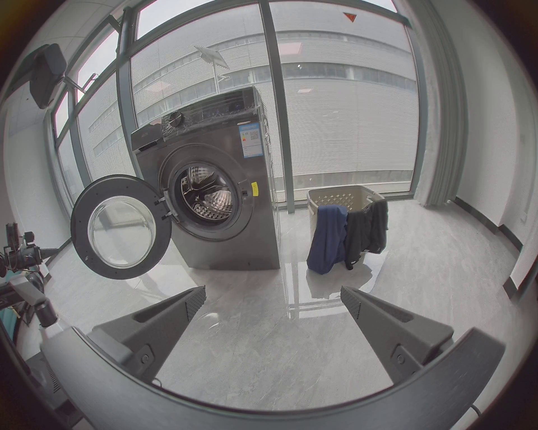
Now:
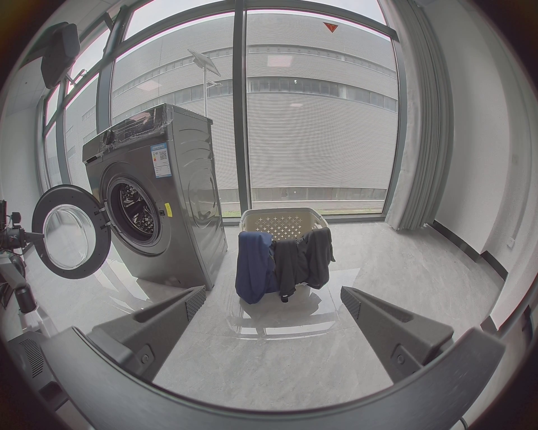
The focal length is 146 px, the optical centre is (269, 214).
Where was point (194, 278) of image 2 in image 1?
[265, 258]
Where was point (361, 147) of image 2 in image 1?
[389, 129]
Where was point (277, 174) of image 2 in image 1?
[316, 158]
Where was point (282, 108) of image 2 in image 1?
[317, 96]
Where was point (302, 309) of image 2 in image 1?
[365, 274]
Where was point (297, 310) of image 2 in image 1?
[361, 275]
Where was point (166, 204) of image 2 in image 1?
[253, 183]
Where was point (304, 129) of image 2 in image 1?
[339, 115]
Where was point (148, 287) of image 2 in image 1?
[209, 276]
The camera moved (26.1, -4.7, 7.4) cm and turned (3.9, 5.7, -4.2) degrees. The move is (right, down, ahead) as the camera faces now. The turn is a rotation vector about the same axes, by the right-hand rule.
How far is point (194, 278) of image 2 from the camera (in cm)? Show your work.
Match in image 1: (265, 258)
Lens distortion: too large to triangulate
Estimated depth ≈ 62.6 cm
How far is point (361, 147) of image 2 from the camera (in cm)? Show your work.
Match in image 1: (389, 129)
Lens distortion: too large to triangulate
Estimated depth ≈ 109.7 cm
